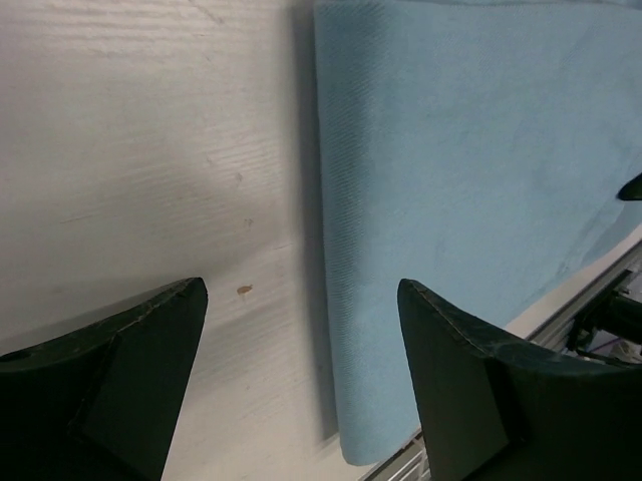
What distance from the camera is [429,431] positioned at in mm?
109

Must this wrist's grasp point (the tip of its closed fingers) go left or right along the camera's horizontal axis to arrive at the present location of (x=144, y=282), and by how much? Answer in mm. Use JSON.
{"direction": "left", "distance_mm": 54}

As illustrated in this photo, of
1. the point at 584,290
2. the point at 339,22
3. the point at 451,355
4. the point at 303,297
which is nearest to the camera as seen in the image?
the point at 451,355

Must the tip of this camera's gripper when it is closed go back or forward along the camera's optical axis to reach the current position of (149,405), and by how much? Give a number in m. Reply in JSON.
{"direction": "back", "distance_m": 0.046}

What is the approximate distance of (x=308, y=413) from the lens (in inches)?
8.95

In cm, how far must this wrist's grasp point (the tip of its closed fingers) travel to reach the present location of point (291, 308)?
4.1

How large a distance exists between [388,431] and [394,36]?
0.761 ft

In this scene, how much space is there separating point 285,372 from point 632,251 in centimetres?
67.8

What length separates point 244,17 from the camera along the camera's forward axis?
0.126m

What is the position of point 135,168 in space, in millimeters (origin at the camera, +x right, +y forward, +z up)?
(-55, 122, 23)

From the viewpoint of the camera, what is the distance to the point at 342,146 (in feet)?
0.490

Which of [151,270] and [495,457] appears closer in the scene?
[495,457]

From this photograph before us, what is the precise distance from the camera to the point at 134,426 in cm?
9.5

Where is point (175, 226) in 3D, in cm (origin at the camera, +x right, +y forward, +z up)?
(-4.8, 13.7, 0.6)

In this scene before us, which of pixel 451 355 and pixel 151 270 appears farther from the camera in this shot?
pixel 151 270

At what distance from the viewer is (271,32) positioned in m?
0.133

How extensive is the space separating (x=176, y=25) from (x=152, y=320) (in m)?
0.085

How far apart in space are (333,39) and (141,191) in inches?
3.19

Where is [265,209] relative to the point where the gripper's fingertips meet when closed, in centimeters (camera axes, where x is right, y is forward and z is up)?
(-1.4, 0.8, 3.0)

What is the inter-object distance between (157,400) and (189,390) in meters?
0.061

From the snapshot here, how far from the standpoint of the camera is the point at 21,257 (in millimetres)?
111

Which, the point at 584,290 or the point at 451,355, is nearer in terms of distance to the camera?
the point at 451,355

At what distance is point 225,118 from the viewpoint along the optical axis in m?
0.134

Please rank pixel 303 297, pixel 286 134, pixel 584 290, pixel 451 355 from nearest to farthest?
1. pixel 451 355
2. pixel 286 134
3. pixel 303 297
4. pixel 584 290

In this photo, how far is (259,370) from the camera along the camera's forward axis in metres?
0.189

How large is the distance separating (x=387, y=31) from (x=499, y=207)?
0.486 feet

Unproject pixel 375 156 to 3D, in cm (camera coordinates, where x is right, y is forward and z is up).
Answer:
(2.5, 15.6, 3.5)
